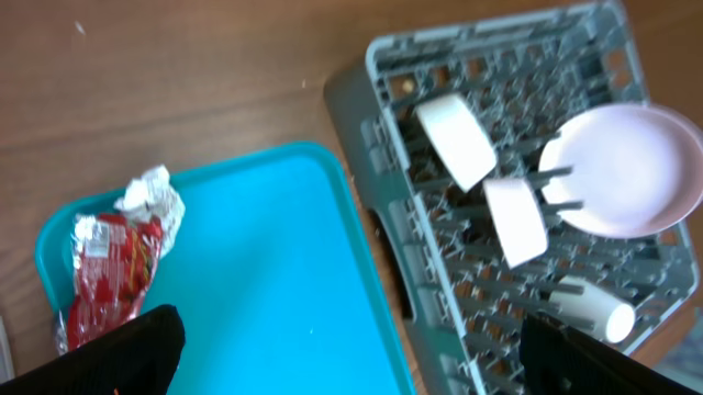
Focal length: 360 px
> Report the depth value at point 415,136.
16.8 inches
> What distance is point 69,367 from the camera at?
2.4 inches
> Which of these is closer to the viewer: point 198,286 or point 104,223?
point 104,223
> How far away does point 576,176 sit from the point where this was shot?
20.8 inches
